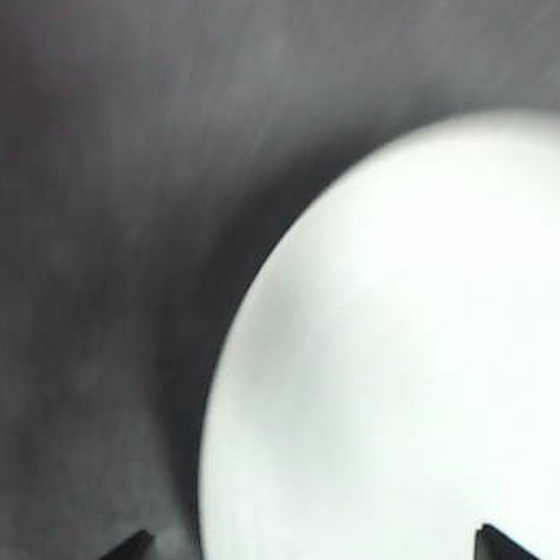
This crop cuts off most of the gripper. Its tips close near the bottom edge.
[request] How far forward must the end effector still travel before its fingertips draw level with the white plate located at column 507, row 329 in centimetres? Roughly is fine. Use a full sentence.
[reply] The forward offset of the white plate located at column 507, row 329 from the gripper's fingertips along the approach axis is 13cm.
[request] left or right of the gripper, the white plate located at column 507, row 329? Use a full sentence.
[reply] To reach the white plate located at column 507, row 329, the hand has to go right.
